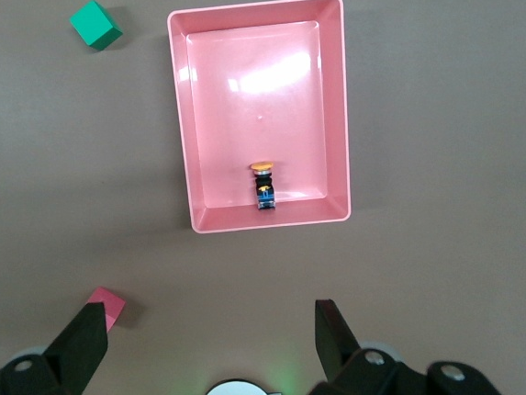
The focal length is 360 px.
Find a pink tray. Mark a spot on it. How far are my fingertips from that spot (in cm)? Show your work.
Where the fingertips would meet: pixel (210, 305), depth: about 16.4 cm
Pink tray: pixel (335, 110), depth: about 54.3 cm
Forward = object depth - fingertip depth = 54.3 - 16.4 = 37.9 cm
Right of the fingertips: about 16.6 cm
Down from the fingertips: about -16.0 cm
Straight-line distance = sqrt(forward^2 + right^2 + down^2) = sqrt(37.9^2 + 16.6^2 + (-16.0)^2) = 44.4 cm
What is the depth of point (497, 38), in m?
0.575
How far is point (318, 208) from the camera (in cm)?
58.9
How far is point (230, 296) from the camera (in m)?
0.671
